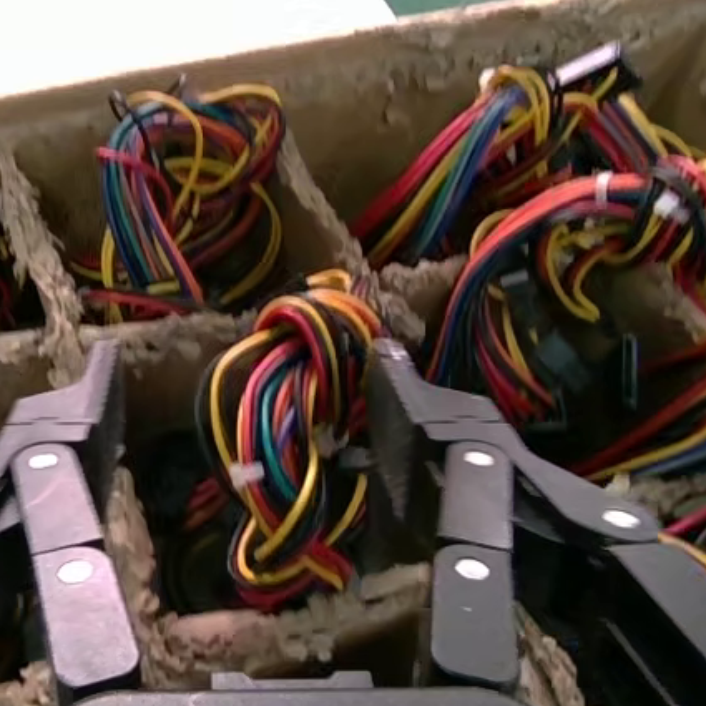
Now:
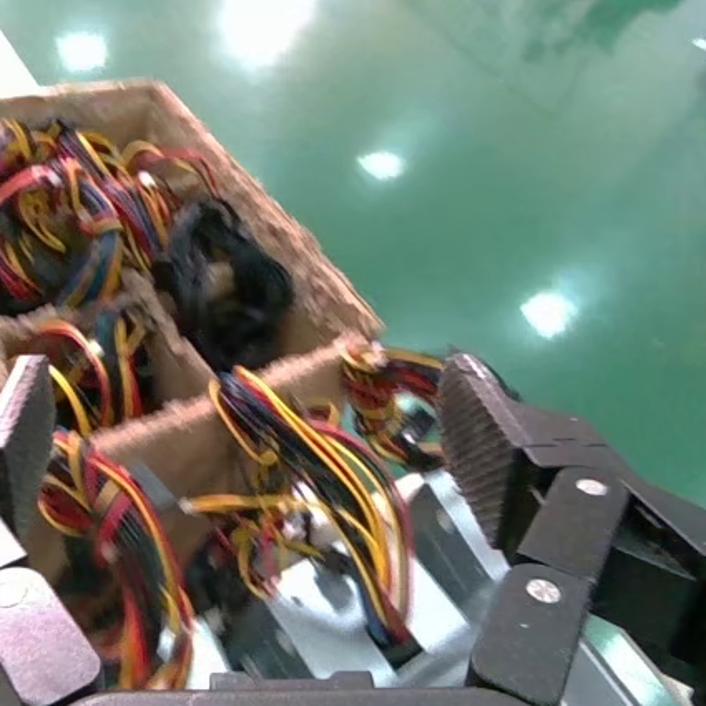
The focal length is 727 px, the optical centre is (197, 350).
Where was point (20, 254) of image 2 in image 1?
[521, 333]
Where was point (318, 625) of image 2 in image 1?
out of view
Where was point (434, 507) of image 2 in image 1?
out of view
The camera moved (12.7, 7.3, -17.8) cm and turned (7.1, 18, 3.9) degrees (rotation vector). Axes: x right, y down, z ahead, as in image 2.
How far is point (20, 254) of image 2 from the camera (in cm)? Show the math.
In image 1: (521, 333)
Lens distortion: small
Without the rotation = (521, 333) rotated by (-7.1, -18, -3.9) degrees = (275, 409)
Shift in x = 275 - 20 = 255 px
Pixels from centre = 275 - 197 = 78 px
Depth = (focal length · move right - pixels from centre · move ahead) / shift = (727 · 12.7 - 78 · (-17.8)) / 255 = (9232.9 - (-1388.4)) / 255 = 10621.3 / 255 = 41.7 cm
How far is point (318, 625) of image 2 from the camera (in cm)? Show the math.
In image 1: out of view, so can't triangulate
Depth ≈ 31.3 cm
